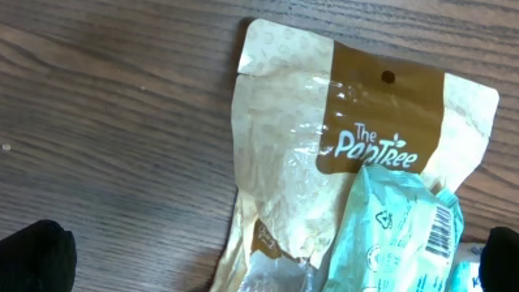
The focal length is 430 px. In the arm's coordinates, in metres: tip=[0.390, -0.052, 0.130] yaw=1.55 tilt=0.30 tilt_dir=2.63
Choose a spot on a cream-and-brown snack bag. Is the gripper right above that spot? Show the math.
Cream-and-brown snack bag: at (341, 108)
Spot straight below the gripper: (238, 125)
Offset right in the image ~ 0.048 m
Offset up in the image ~ 0.008 m
Image right, in the arm's axes = (cos(yaw), sin(yaw)) = (cos(1.55), sin(1.55)) = (0.021, 1.000)
Image up, in the arm's axes = (-sin(yaw), cos(yaw)) = (-1.000, 0.021)
Move = offset right * image right + offset up * image up = 0.048 * (0.021, 1.000) + 0.008 * (-1.000, 0.021) = (-0.007, 0.048) m
Goal = tip + move = (0.390, -0.052) + (-0.007, 0.048) = (0.383, -0.004) m
Length of the move = sqrt((-0.007)**2 + 0.048**2) = 0.049 m
Lined up (within 0.02 m)? 0.049 >= 0.02, so no
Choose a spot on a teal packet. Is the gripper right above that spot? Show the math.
Teal packet: at (400, 230)
Spot straight below the gripper: (238, 125)
Offset right in the image ~ 0.076 m
Offset up in the image ~ -0.048 m
Image right, in the arm's axes = (cos(yaw), sin(yaw)) = (cos(1.55), sin(1.55)) = (0.021, 1.000)
Image up, in the arm's axes = (-sin(yaw), cos(yaw)) = (-1.000, 0.021)
Move = offset right * image right + offset up * image up = 0.076 * (0.021, 1.000) + (-0.048) * (-1.000, 0.021) = (0.050, 0.075) m
Goal = tip + move = (0.390, -0.052) + (0.050, 0.075) = (0.440, 0.023) m
Length of the move = sqrt(0.050**2 + 0.075**2) = 0.090 m
Lined up (within 0.02 m)? 0.090 >= 0.02, so no
